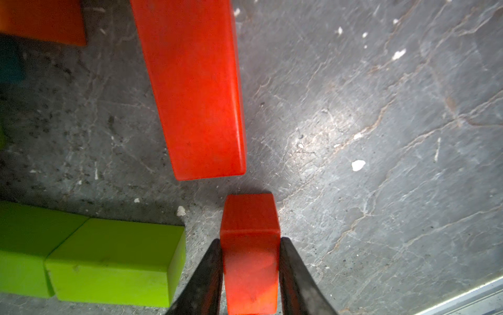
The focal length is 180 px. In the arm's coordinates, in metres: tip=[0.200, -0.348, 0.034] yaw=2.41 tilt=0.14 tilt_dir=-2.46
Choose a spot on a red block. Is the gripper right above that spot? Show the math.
Red block: pixel (186, 30)
Where the gripper would land: (251, 251)
Offset right in the picture ≈ -0.020 m
Offset up in the picture ≈ 0.094 m
Picture right, in the arm's axes = (cos(yaw), sin(yaw)) = (cos(2.41), sin(2.41)) = (-0.744, 0.668)
Picture up, in the arm's axes = (-sin(yaw), cos(yaw)) = (-0.668, -0.744)
Move = offset right × picture right + offset up × picture up = -0.020 × (-0.744, 0.668) + 0.094 × (-0.668, -0.744) = (-0.048, -0.083) m
Goal = tip + move = (0.200, -0.348) + (-0.048, -0.083) = (0.152, -0.431) m
Distance to move = √((-0.048)² + (-0.083)²) = 0.096 m
Lined up (within 0.02 m)? 0.096 ≥ 0.02, so no
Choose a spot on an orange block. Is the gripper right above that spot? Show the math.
Orange block: pixel (44, 20)
Where the gripper would land: (251, 251)
Offset right in the picture ≈ -0.072 m
Offset up in the picture ≈ 0.100 m
Picture right, in the arm's axes = (cos(yaw), sin(yaw)) = (cos(2.41), sin(2.41)) = (-0.744, 0.668)
Picture up, in the arm's axes = (-sin(yaw), cos(yaw)) = (-0.668, -0.744)
Move = offset right × picture right + offset up × picture up = -0.072 × (-0.744, 0.668) + 0.100 × (-0.668, -0.744) = (-0.013, -0.122) m
Goal = tip + move = (0.200, -0.348) + (-0.013, -0.122) = (0.187, -0.470) m
Distance to move = √((-0.013)² + (-0.122)²) = 0.123 m
Lined up (within 0.02 m)? 0.123 ≥ 0.02, so no
